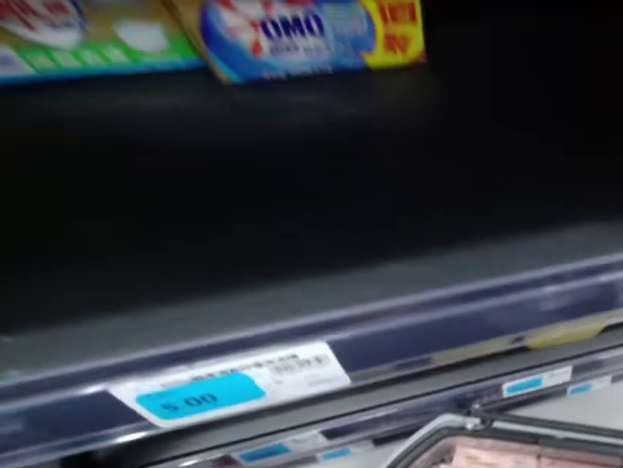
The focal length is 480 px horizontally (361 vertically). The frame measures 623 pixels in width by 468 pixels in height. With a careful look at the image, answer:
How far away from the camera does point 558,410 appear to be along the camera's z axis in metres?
0.766

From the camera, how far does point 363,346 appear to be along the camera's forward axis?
21.1 cm

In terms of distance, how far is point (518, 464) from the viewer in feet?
1.636

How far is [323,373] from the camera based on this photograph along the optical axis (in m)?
0.219

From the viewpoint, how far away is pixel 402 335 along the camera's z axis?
208 mm

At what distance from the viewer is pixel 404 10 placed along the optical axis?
279mm

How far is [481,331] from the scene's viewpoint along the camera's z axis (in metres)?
0.210

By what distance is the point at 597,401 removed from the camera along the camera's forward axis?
0.755m

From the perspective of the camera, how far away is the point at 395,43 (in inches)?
11.60
